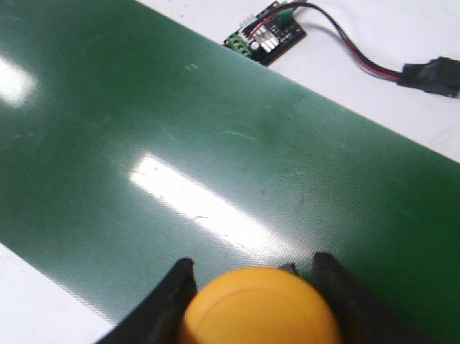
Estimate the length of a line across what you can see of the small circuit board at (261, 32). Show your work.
Actual size ~ 3.3 cm
Endpoints: (250, 17), (279, 55)
Size in the image = sqrt((279 - 250)**2 + (55 - 17)**2) = 48 px
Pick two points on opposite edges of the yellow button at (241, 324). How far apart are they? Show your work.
Actual size ~ 3.5 cm
Endpoints: (182, 324), (336, 324)
Size in the image = 336 - 182 = 154 px
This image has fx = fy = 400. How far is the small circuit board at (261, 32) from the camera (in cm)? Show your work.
Distance from the camera = focal length * actual size / size in the image = 400 * 3.3 / 48 = 27.5 cm
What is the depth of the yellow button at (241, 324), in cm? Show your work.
Distance from the camera = focal length * actual size / size in the image = 400 * 3.5 / 154 = 9.1 cm
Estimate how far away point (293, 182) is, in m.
0.19
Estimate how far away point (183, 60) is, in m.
0.21
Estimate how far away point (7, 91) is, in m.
0.22
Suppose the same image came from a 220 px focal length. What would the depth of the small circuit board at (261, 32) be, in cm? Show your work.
Distance from the camera = focal length * actual size / size in the image = 220 * 3.3 / 48 = 15.1 cm
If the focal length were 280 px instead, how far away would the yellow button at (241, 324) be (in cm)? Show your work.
Distance from the camera = focal length * actual size / size in the image = 280 * 3.5 / 154 = 6.4 cm
